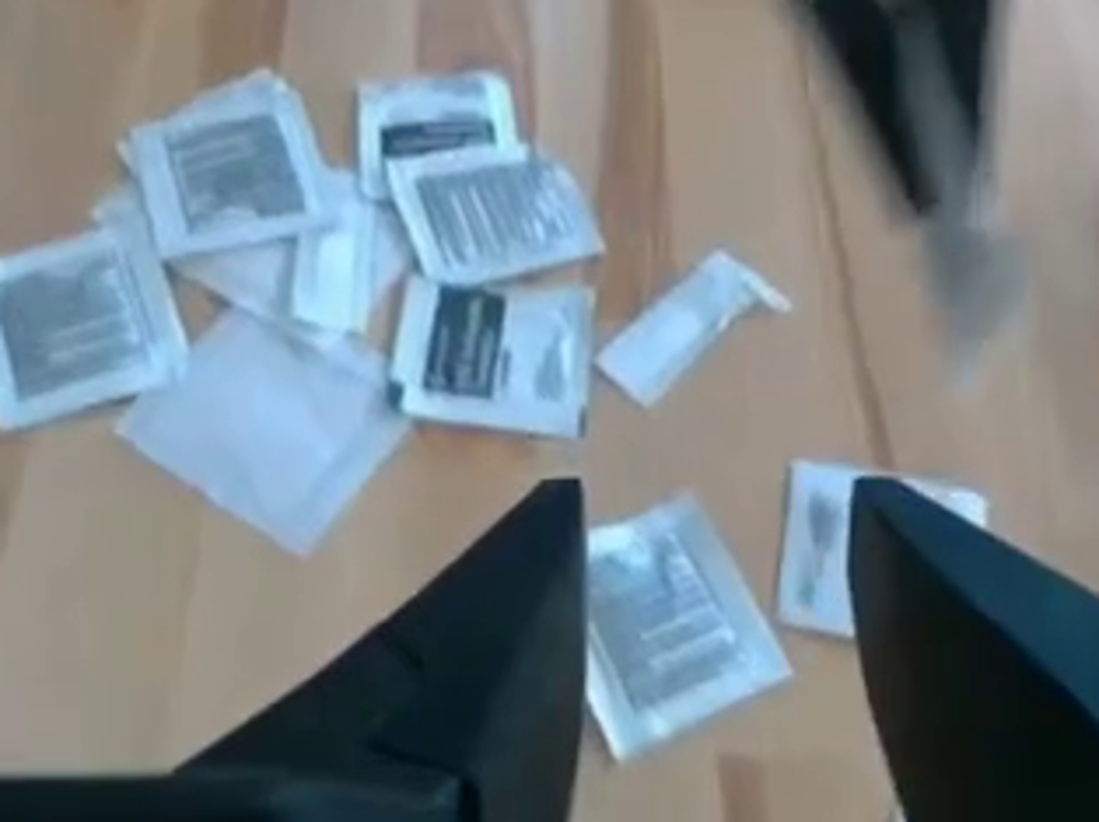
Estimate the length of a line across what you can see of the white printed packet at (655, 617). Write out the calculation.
Physical size ≈ 5.6 cm
Edge pixels: (609, 525), (706, 719)
Size in pixels = √((706 − 609)² + (719 − 525)²) = 217 px
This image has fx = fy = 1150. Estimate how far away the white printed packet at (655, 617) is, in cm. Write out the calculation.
Distance = focal length × physical size ÷ size in pixels = 1150 × 5.6 ÷ 217 = 29.7 cm
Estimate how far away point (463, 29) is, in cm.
40.3
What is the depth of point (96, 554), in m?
0.28
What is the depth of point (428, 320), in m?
0.33
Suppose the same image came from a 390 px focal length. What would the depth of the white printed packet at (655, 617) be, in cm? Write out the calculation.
Distance = focal length × physical size ÷ size in pixels = 390 × 5.6 ÷ 217 = 10.1 cm
